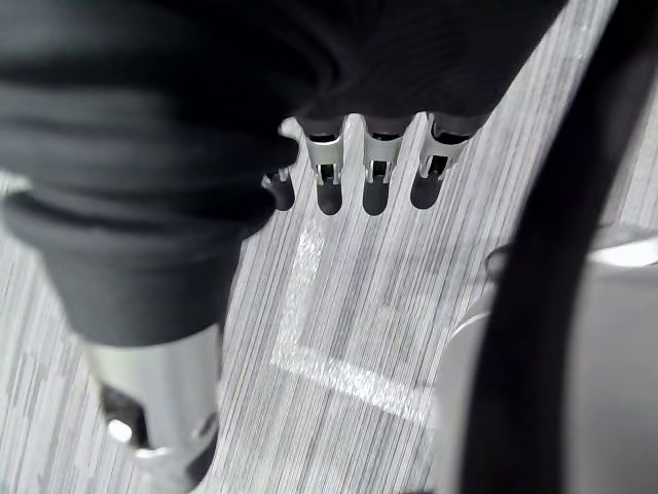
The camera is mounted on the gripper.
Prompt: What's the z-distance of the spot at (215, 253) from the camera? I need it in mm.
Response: 60 millimeters

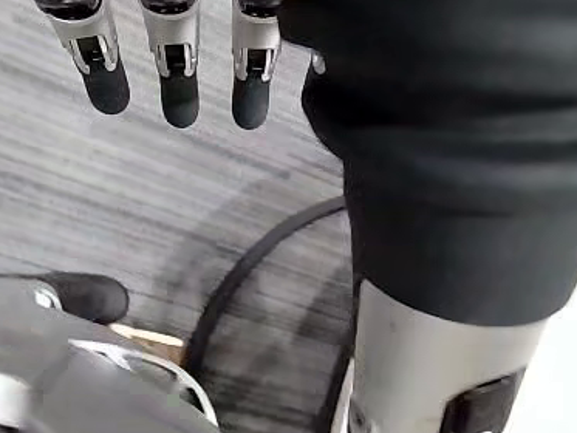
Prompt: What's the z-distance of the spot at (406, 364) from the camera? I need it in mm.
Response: 78 millimeters

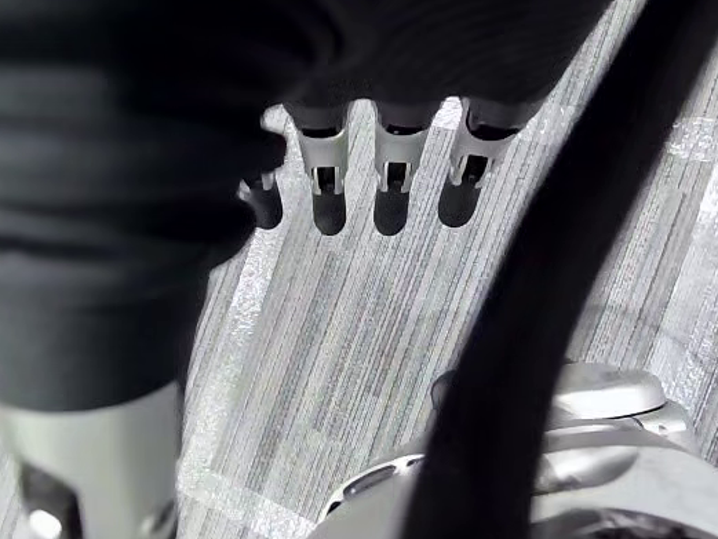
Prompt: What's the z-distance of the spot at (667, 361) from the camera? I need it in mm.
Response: 524 millimeters

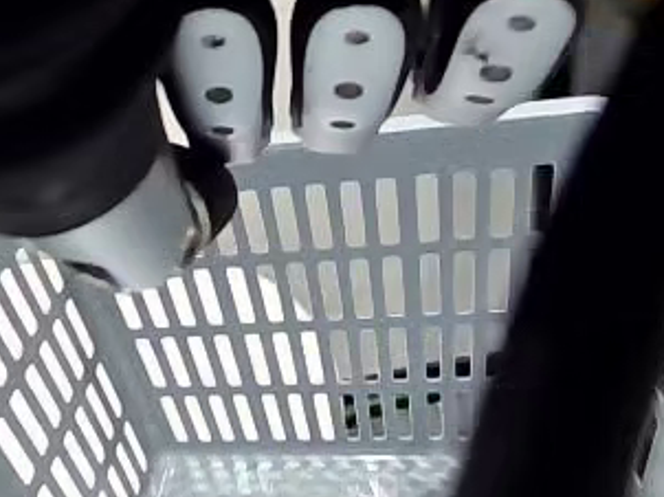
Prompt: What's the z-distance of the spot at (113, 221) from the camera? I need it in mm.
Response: 81 millimeters

